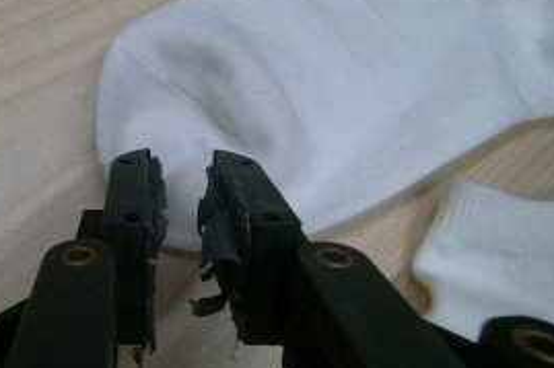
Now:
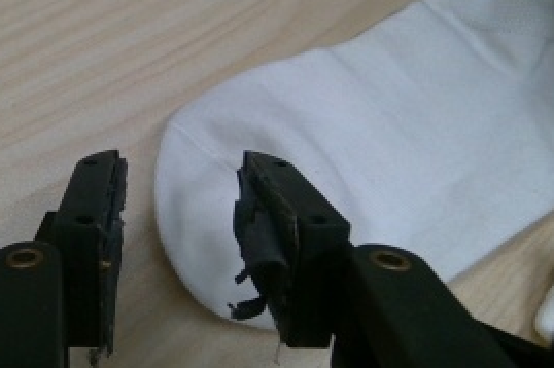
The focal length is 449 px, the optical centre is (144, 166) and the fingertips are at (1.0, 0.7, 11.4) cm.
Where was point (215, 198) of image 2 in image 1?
[159, 118]
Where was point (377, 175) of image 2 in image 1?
[328, 100]
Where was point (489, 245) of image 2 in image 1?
[431, 165]
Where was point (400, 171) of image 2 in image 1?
[351, 96]
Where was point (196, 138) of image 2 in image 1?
[142, 56]
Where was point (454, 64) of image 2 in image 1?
out of view
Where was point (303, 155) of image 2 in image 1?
[252, 77]
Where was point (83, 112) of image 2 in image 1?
[37, 31]
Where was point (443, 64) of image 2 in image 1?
out of view
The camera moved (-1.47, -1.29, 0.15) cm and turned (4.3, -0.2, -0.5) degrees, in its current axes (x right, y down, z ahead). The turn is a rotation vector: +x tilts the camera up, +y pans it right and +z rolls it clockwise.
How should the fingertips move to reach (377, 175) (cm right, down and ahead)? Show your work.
In image 1: (328, 100)
Lens distortion: small
Without the rotation = (328, 100) rotated by (-4.3, 0.2, 0.5) degrees = (329, 136)
Disparity in x = 329 − 377 = -48 px
Pixels from centre = 329 − 144 = 185 px
Depth = (focal length × move right − pixels from centre × move ahead) / disparity = (449 × (-1.47) − 185 × 0.15) / (-48) = (-660.03 − 27.75) / (-48) = -687.78 / (-48) = 14.3 cm
Right of the camera = (x − centre x) × depth / focal length = (377 − 144) × 14.3 / 449 = 7.4 cm
Down from the camera = (y − centre y) × depth / focal length = (175 − 166) × 14.3 / 449 = 0.3 cm
Offset = (right, down, depth) − fingertips = (7.4, 0.3, 14.3) − (1.0, 0.7, 11.4) = (6.4, -0.4, 2.9) cm
Between the fingers? no
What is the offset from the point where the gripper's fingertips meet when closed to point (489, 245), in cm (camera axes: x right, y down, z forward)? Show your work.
In image 1: (431, 165)
Lens distortion: small
Without the rotation = (431, 165) rotated by (-4.3, 0.2, 0.5) degrees = (434, 201)
Disparity in x = 434 − 489 = -55 px
Pixels from centre = 434 − 144 = 290 px
Depth = (focal length × move right − pixels from centre × move ahead) / disparity = (449 × (-1.47) − 290 × 0.15) / (-55) = (-660.03 − 43.5) / (-55) = -703.53 / (-55) = 12.8 cm
Right of the camera ≈ 10.0 cm
Down from the camera ≈ 2.3 cm
Offset = (right, down, depth) − fingertips = (10.0, 2.3, 12.8) − (1.0, 0.7, 11.4) = (9.0, 1.6, 1.4) cm
Between the fingers? no
